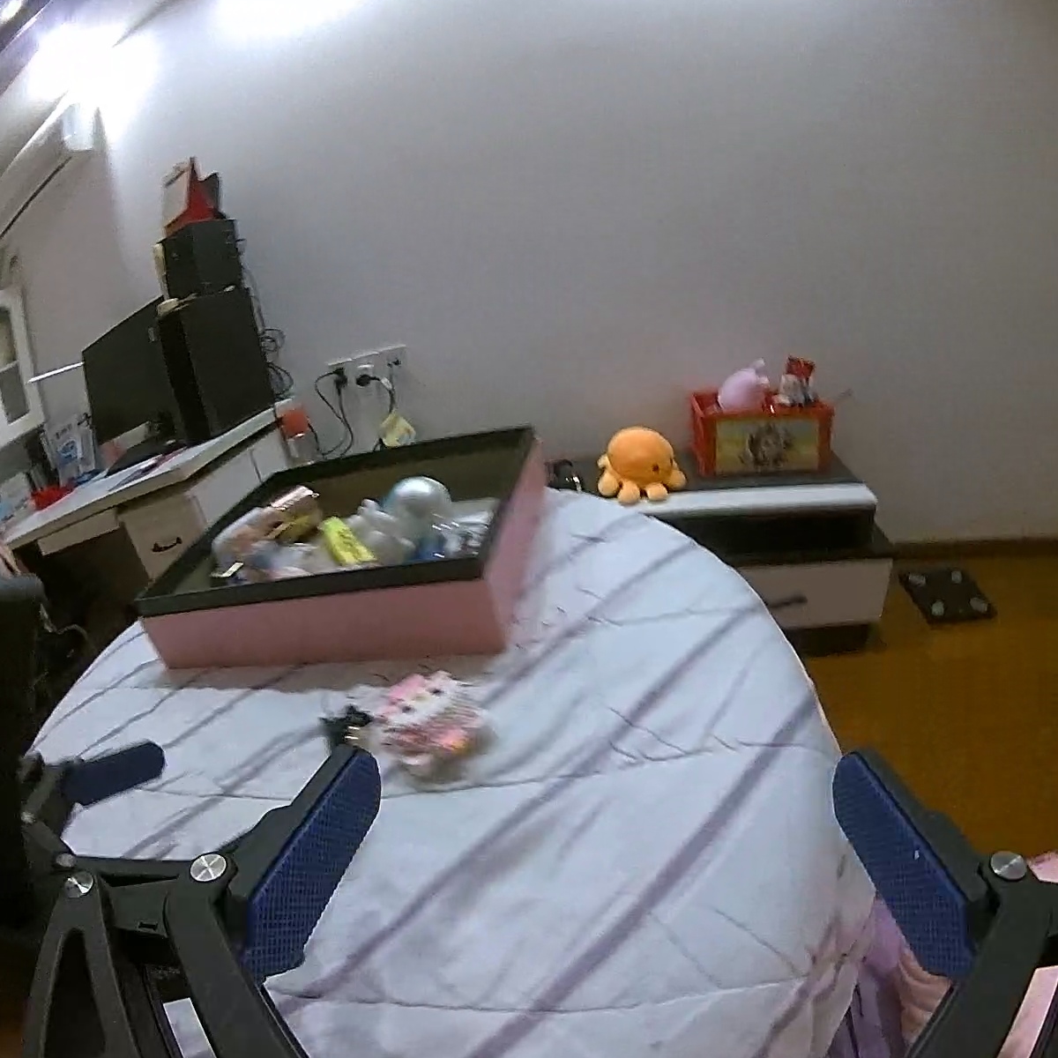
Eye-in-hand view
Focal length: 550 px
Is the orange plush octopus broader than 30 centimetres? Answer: No.
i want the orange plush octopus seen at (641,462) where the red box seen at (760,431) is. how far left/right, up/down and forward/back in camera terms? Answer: 27.8 centimetres right; 9.2 centimetres up; 3.5 centimetres forward.
